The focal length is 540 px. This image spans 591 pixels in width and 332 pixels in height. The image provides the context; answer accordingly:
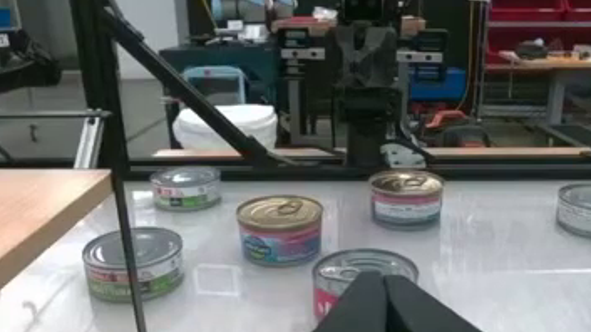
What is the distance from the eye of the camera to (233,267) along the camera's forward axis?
0.519 metres

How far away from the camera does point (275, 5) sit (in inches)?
128.49

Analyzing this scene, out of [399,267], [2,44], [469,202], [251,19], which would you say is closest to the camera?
[399,267]

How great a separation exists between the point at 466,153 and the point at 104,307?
23.33 inches

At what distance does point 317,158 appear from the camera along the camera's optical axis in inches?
32.33

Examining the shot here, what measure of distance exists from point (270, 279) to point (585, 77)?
11.517 ft

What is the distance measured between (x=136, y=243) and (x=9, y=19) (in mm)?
4440

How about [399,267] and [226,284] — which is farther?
[226,284]

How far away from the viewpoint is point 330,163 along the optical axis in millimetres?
804

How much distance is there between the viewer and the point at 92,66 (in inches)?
29.88

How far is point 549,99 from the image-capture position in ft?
11.053

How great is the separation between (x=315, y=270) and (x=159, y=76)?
1.429 feet

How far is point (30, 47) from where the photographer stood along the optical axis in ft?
3.329

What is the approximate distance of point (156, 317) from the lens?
43.6cm

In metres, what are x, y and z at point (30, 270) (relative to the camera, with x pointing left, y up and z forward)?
(0.252, -0.101, 0.529)

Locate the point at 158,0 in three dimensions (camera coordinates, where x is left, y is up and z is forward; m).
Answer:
(1.062, 1.281, 4.412)

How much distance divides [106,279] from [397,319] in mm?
415

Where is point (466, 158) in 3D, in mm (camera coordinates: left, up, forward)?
(-255, 11, 794)

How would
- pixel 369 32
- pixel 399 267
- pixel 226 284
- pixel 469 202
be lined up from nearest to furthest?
pixel 399 267 → pixel 226 284 → pixel 369 32 → pixel 469 202

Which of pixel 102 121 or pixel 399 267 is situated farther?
pixel 102 121

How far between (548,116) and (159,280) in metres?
3.468

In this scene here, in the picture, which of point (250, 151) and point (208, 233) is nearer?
point (208, 233)

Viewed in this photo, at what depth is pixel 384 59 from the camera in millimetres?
575
